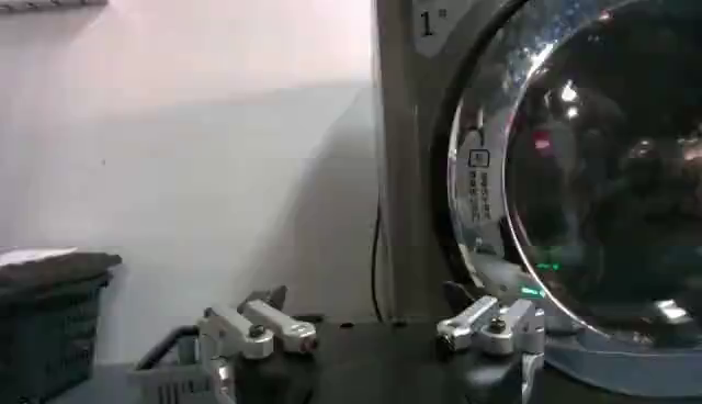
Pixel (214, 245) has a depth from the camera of 1.3 m.
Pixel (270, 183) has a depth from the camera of 1.3 m.
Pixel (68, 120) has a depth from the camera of 1.4 m.
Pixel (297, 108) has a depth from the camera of 1.3 m.
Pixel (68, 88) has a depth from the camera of 1.3 m.
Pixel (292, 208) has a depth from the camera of 1.3 m.
